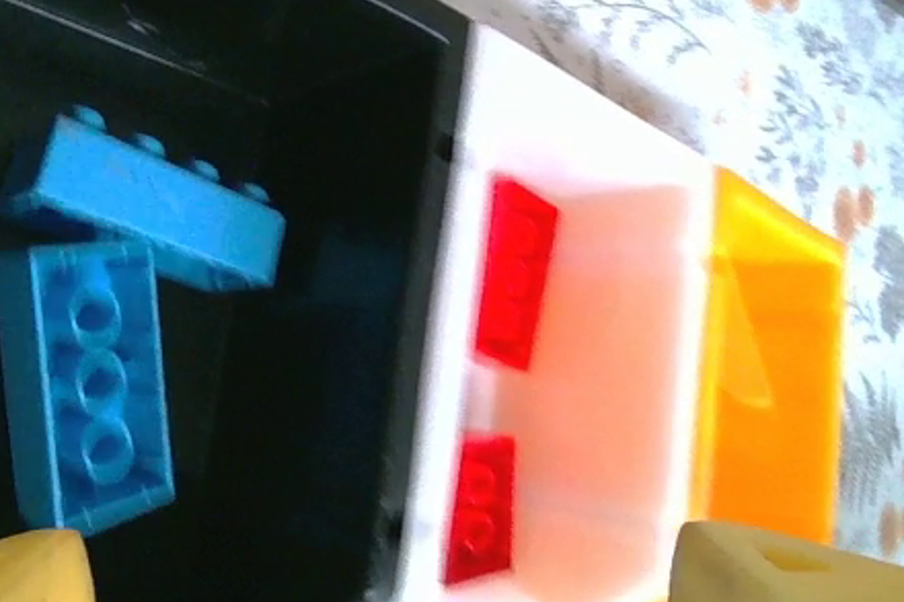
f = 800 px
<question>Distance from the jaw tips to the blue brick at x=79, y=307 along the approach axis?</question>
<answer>about 9.4 cm</answer>
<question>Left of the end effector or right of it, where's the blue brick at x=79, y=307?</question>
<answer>left</answer>
